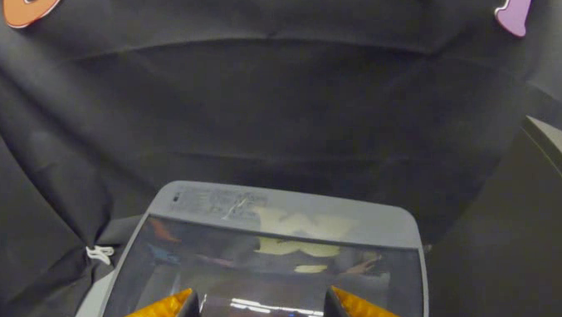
Prompt: In the actual world, point <197, 34> is how far from point <169, 133>, in millimetres? No need to be exact.
Response: Approx. 208 mm

Prompt: Point <197, 34> or point <300, 141>, which one's closer?
Response: Point <197, 34>

Prompt: Distance of point <452, 180> from the lens, in millimetres? No need to be exact.
Response: Approx. 513 mm

Prompt: does the camera sit more than 700 mm from point <358, 173>
Response: No

Prompt: depth of point <270, 111>
Give it in millimetres. No need to be exact.
Response: Approx. 415 mm

Prompt: please estimate depth for point <169, 133>
Give it in millimetres. No need to be exact.
Response: Approx. 444 mm

